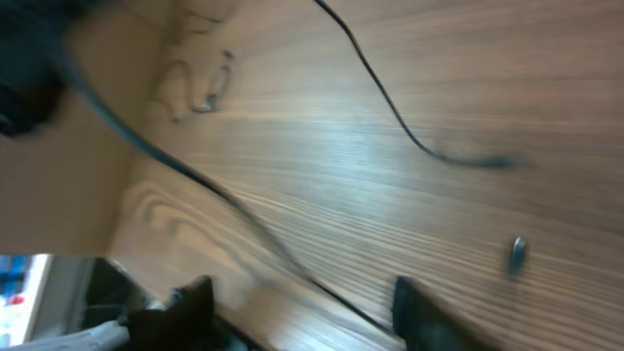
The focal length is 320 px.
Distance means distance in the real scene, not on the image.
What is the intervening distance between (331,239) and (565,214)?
0.843 feet

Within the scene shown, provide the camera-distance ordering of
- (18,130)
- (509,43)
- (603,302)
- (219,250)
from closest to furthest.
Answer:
1. (18,130)
2. (603,302)
3. (509,43)
4. (219,250)

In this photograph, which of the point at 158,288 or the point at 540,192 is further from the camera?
the point at 158,288

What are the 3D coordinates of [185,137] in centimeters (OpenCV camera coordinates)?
(-28.5, -8.5, 73.1)

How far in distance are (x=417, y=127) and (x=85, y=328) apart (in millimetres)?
2638

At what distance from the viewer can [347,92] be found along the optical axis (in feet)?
1.53

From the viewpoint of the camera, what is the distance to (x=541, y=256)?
0.953 ft

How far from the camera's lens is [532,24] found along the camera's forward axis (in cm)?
33.1

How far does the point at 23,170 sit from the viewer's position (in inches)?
28.56

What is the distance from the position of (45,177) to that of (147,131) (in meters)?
0.26

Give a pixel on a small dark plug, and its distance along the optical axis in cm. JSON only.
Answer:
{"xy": [514, 254], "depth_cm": 30.4}

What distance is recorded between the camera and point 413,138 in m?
0.39

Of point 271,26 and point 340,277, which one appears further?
point 271,26

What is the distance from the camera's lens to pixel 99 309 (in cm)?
219.8

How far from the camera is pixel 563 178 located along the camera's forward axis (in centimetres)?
29.2

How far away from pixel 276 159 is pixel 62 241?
0.67m

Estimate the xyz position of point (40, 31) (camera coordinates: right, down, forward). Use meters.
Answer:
(-0.119, -0.064, 0.139)

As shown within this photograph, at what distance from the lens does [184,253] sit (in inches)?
25.48
